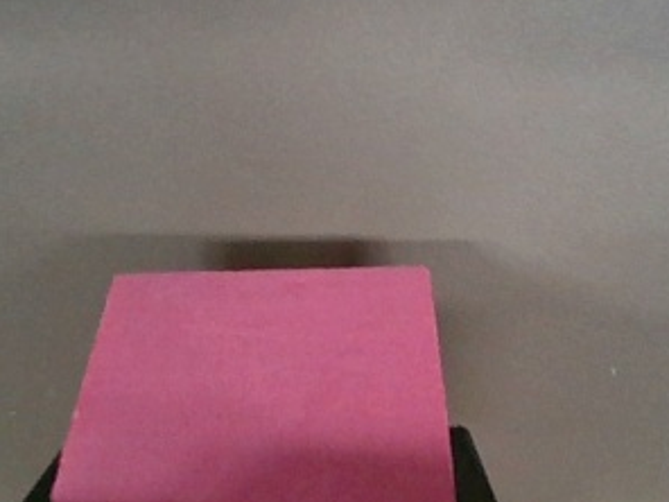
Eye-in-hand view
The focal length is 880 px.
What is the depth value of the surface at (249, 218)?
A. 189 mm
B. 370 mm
A

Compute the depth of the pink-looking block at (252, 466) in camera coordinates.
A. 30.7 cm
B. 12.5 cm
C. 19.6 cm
B

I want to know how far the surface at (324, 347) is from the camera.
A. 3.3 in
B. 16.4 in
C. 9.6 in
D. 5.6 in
D

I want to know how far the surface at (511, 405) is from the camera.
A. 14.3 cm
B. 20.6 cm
B

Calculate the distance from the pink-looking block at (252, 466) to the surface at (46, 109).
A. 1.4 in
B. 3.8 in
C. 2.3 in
B

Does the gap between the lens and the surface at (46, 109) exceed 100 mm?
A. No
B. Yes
B

